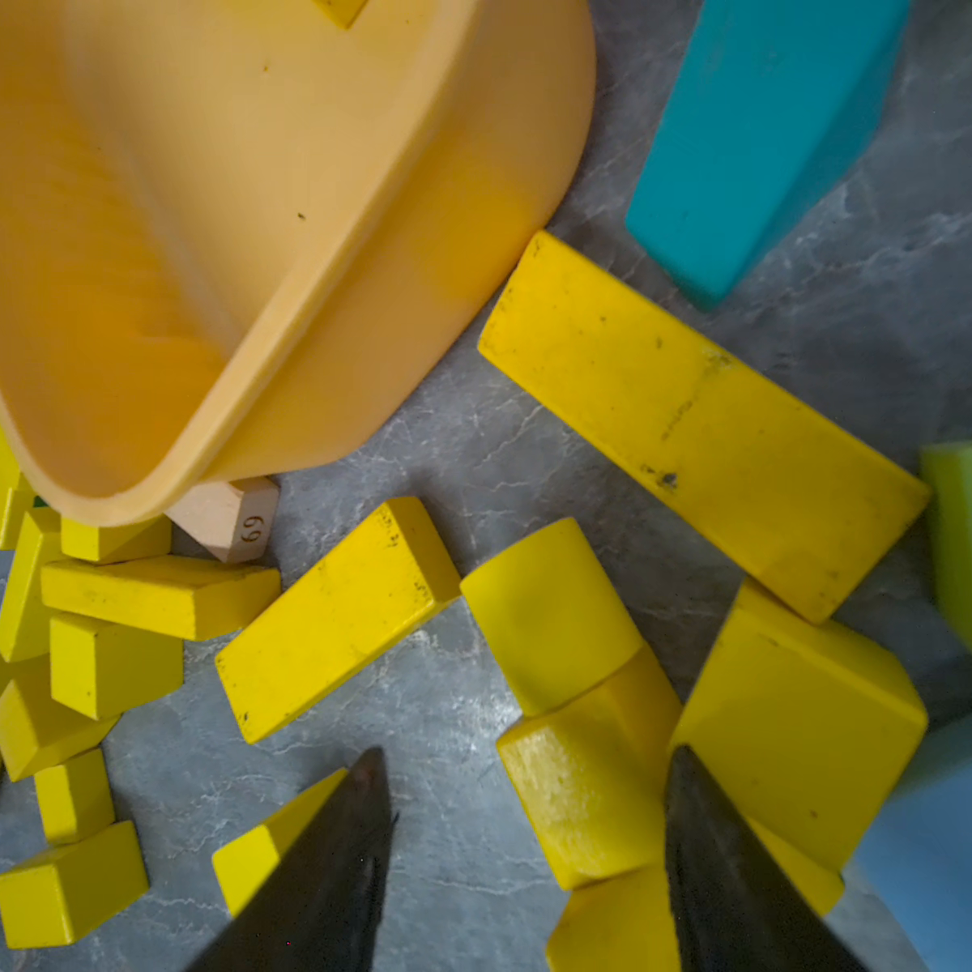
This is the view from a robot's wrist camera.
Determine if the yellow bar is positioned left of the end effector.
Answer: no
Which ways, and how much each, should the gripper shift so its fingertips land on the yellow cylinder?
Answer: right by 5 mm, up by 14 mm, forward by 25 mm
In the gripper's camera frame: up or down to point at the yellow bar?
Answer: down
